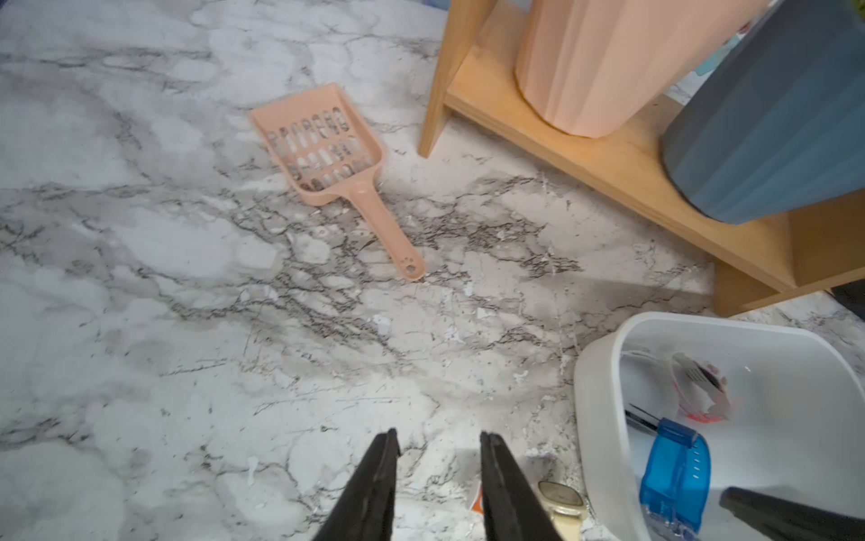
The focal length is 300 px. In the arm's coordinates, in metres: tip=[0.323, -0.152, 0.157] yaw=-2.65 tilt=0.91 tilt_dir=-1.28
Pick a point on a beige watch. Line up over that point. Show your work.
Beige watch: at (563, 504)
Where the gripper would land: (389, 430)
Gap right in the image ≈ 0.113 m
Gap up in the image ≈ -0.041 m
Image right, in the arm's axes = (cos(yaw), sin(yaw)) = (cos(-2.65), sin(-2.65)) = (-0.882, -0.472)
Image up, in the arm's axes = (-sin(yaw), cos(yaw)) = (0.472, -0.882)
Move = gap right * image right + gap up * image up = 0.113 * (-0.882, -0.472) + (-0.041) * (0.472, -0.882) = (-0.119, -0.017) m
Target = tip + move = (0.323, -0.152) + (-0.119, -0.017) = (0.204, -0.169) m
Distance to move = sqrt((-0.119)^2 + (-0.017)^2) = 0.120 m
Lined up already (within 0.02 m)? 0.120 >= 0.02, so no
